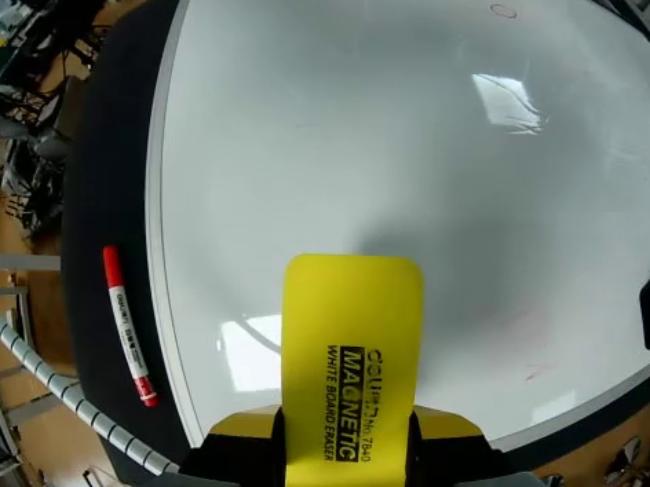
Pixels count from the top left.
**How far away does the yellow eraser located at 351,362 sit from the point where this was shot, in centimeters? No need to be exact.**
About 9cm.

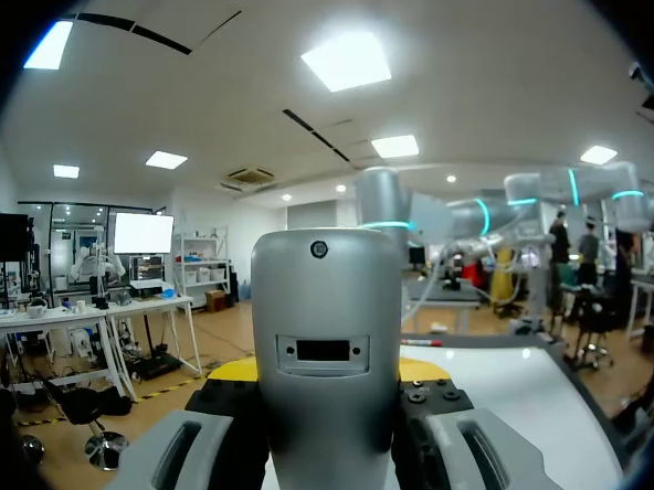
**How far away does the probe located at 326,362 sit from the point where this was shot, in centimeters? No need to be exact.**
About 7cm.

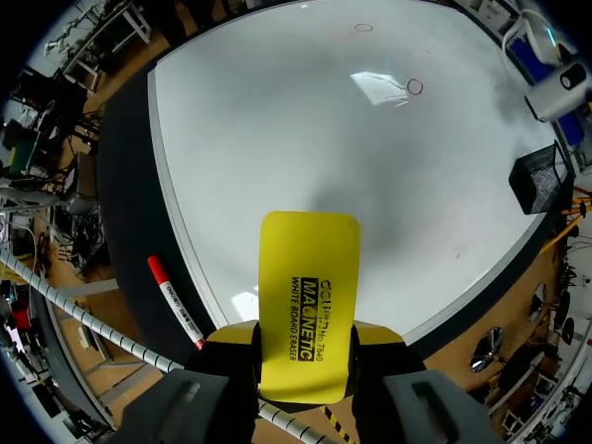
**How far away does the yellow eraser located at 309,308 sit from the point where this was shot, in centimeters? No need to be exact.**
About 9cm.

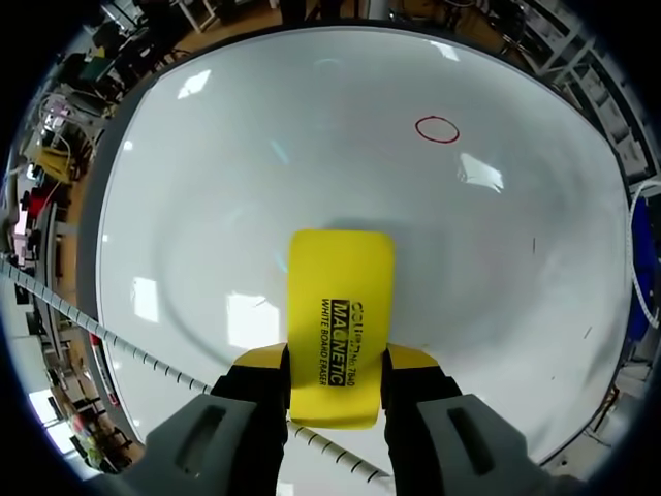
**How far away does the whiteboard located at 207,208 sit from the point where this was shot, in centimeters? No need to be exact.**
About 13cm.

